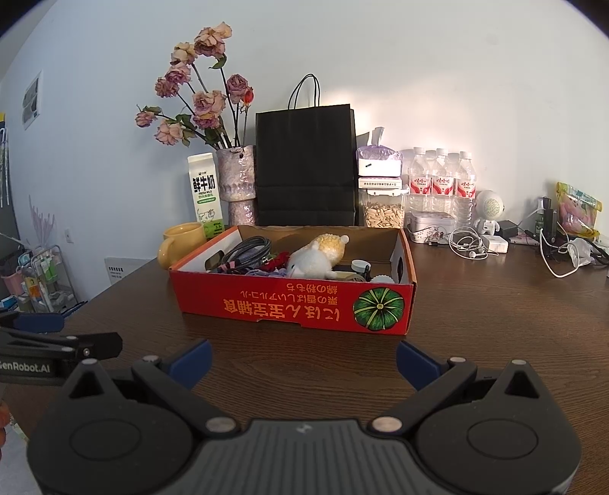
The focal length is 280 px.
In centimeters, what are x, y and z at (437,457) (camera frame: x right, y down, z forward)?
(2.5, 3.5, 4.2)

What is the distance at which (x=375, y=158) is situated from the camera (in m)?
0.580

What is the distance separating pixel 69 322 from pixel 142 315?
16.9cm

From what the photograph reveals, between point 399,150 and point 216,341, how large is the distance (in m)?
0.646

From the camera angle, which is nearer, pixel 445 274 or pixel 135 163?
pixel 445 274

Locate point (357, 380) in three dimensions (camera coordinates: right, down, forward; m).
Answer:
(0.052, 0.106, 0.267)

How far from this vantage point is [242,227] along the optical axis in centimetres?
56.4

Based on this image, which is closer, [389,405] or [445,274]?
[389,405]

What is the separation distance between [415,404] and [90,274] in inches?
69.74

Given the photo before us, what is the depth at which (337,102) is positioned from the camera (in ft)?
2.167

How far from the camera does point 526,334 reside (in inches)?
11.46

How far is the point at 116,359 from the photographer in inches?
11.38

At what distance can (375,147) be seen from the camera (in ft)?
1.882

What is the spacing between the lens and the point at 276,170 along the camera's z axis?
685mm

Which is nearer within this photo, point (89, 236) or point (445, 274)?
point (445, 274)

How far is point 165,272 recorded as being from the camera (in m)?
0.554

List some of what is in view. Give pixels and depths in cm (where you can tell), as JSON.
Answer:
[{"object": "red cardboard box", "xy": [293, 305], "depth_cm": 34.0}, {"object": "coiled grey cable", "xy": [247, 249]}]

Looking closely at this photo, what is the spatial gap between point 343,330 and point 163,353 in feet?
0.748
